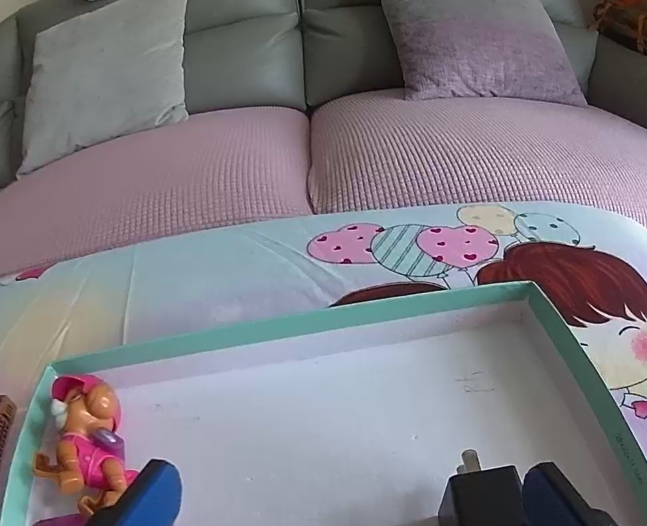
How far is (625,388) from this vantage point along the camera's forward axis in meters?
0.174

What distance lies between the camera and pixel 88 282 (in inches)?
12.69

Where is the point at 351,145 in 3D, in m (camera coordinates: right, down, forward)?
(0.036, -0.160, 0.543)

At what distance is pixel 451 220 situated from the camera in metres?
0.336

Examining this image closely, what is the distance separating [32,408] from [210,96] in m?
0.786

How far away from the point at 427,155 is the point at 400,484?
1.302 feet

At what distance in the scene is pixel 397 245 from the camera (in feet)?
1.016

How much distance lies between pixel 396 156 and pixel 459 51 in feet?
1.275

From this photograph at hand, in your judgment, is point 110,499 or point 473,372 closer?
point 110,499

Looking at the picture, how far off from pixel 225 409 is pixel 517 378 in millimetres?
156

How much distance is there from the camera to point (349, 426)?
185 millimetres

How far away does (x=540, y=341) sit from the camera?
20.5 cm

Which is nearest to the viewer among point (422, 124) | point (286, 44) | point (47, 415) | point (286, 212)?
point (47, 415)

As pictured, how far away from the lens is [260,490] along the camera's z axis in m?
0.162

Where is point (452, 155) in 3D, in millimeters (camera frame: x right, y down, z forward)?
(149, -133, 464)

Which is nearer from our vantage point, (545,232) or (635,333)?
(635,333)

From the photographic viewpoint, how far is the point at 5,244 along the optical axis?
460 mm

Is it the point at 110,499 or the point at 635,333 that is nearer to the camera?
the point at 110,499

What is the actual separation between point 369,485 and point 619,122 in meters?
0.843

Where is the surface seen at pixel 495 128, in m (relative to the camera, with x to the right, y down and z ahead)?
(0.243, -0.206, 0.545)

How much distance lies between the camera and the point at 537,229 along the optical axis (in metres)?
0.314

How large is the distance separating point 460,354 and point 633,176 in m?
0.454

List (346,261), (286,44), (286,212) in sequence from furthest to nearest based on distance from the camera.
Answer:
(286,44)
(286,212)
(346,261)
